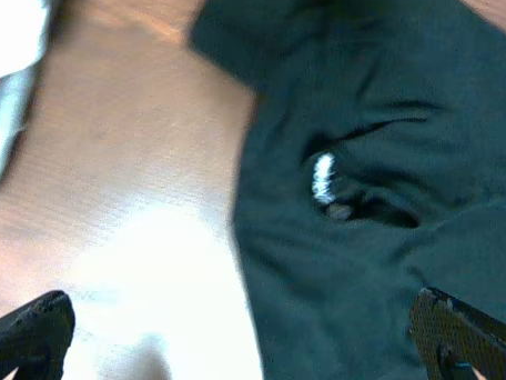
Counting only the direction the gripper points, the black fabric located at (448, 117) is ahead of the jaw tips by 22.7 centimetres.
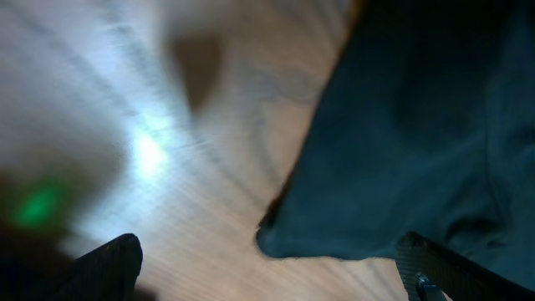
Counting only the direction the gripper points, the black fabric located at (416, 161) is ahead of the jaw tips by 7.5 centimetres.
